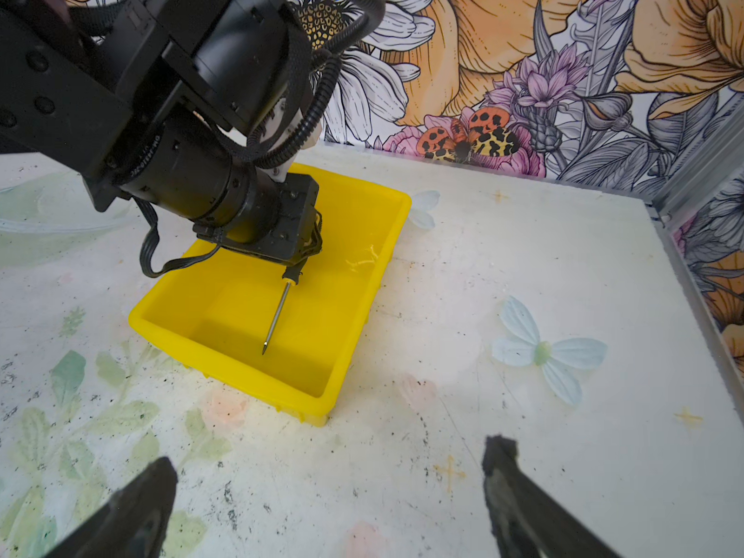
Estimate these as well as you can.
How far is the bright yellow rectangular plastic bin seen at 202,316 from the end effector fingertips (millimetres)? 267mm.
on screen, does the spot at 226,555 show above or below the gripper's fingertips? Below.
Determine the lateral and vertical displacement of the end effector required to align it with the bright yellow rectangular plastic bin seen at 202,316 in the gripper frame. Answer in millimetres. Left: 129mm, down: 80mm.
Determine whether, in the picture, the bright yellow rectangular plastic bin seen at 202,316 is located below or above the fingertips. Above.
